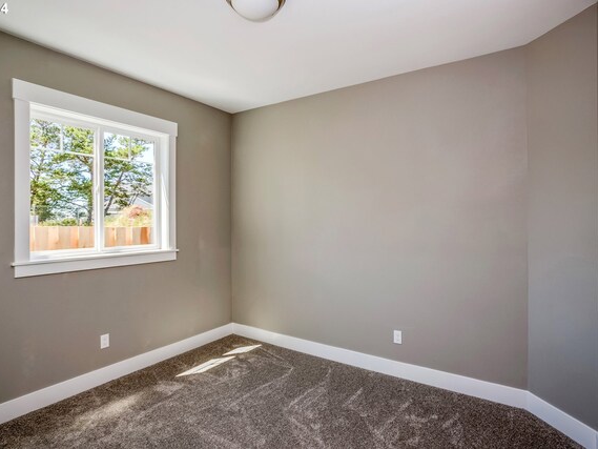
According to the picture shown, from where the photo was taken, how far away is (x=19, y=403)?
2.31m

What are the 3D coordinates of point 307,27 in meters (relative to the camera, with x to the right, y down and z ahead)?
(0.05, -1.30, 2.21)

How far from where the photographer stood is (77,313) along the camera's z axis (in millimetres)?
2655

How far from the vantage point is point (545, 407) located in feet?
7.46

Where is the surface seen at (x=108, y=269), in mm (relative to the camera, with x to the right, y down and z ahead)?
(-1653, 392, 2873)

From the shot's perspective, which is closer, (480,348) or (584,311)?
(584,311)

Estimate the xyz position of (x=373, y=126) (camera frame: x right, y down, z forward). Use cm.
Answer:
(69, -90, 306)

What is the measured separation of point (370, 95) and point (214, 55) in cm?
141

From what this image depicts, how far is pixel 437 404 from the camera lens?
2.49 meters

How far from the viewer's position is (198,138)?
3.65 metres

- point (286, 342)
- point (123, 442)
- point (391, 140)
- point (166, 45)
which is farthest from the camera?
point (286, 342)

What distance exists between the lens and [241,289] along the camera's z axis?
4.02m

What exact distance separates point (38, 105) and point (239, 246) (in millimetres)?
2297

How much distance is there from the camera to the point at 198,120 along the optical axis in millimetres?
3647

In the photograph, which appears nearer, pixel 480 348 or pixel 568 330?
pixel 568 330

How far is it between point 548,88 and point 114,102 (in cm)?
336

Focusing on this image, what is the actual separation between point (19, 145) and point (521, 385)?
157 inches

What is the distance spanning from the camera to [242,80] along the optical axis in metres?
3.06

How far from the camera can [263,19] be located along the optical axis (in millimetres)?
2047

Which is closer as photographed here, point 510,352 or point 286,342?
point 510,352

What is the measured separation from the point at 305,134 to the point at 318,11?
4.91 ft

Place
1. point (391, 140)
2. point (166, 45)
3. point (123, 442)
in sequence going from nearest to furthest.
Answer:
point (123, 442), point (166, 45), point (391, 140)

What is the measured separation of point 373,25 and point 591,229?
6.12 feet
